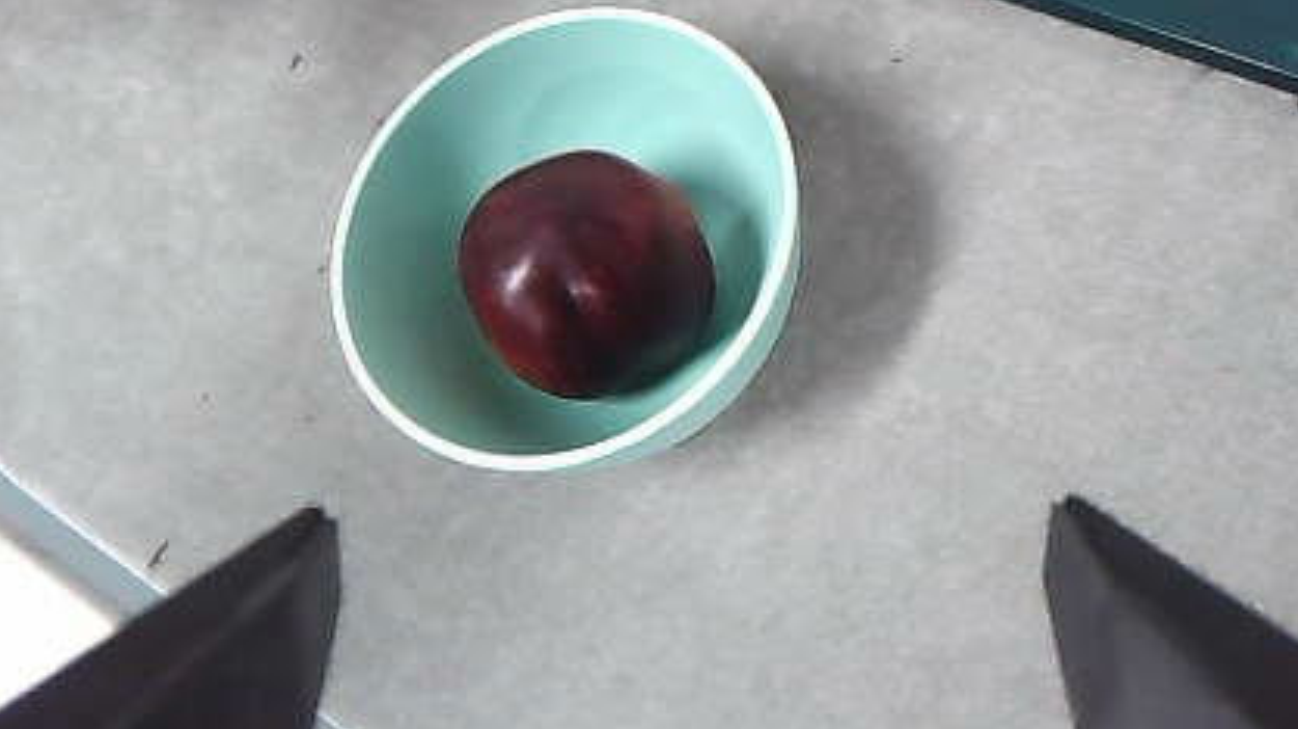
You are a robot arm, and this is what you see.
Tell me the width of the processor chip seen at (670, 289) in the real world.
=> I don't see a processor chip.
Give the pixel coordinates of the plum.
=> (580, 272)
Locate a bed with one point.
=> I don't see any bed in this image.
